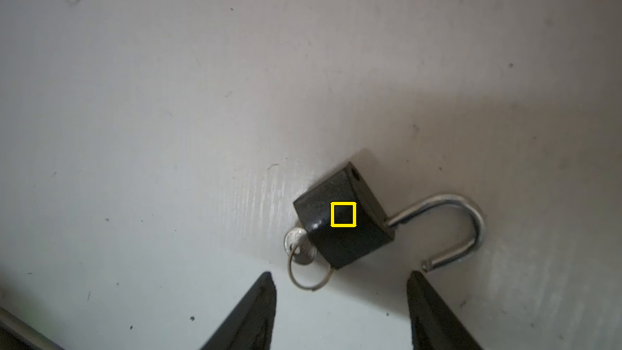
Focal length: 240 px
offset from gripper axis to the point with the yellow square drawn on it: 0.1in right / 1.1in up
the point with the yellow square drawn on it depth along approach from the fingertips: 0.2in
